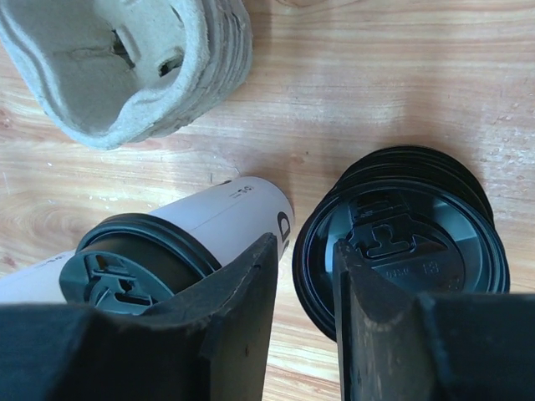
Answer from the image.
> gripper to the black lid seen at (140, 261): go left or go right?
I'd say left.
